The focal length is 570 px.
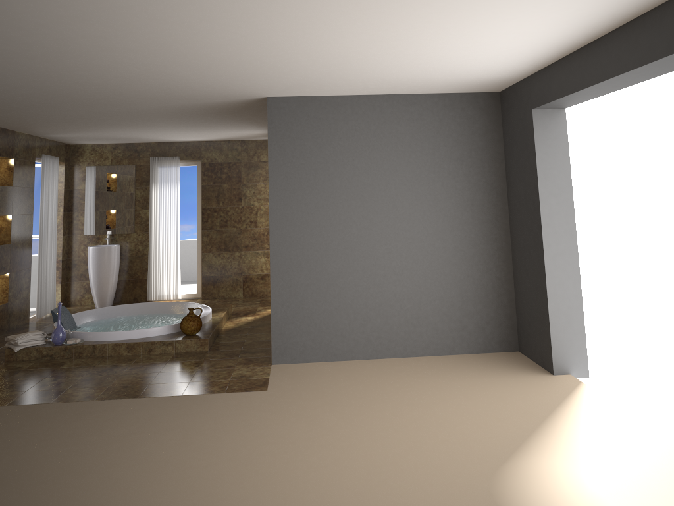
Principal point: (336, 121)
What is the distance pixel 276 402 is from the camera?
4.24 meters

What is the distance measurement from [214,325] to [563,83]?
4.56 m

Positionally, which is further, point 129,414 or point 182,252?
point 182,252

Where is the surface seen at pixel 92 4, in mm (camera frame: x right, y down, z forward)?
(-1238, -592, 2881)

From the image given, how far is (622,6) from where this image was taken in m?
3.20

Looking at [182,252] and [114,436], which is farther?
[182,252]

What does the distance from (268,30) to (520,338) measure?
3852 millimetres

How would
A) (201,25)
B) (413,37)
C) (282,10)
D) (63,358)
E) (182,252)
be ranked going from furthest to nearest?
(182,252), (63,358), (413,37), (201,25), (282,10)

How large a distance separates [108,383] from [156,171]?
181 inches

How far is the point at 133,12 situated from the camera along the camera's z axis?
3.01 meters

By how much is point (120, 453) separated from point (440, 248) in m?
3.17

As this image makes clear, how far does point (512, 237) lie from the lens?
548 cm

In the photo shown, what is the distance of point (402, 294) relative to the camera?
17.7 feet

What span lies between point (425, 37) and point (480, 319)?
10.1 ft

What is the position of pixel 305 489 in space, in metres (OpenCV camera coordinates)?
(-0.17, 1.90, 2.95)

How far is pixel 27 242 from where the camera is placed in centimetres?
758

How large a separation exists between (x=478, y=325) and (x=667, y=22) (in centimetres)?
339

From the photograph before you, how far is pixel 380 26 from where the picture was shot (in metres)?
3.41

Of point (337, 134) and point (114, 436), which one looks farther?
point (337, 134)

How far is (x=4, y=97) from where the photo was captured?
17.0 feet

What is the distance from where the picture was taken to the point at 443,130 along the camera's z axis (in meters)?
5.63

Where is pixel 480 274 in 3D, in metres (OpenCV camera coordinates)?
(1.38, 1.46, 5.47)

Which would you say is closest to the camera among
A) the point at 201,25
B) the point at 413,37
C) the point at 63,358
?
the point at 201,25
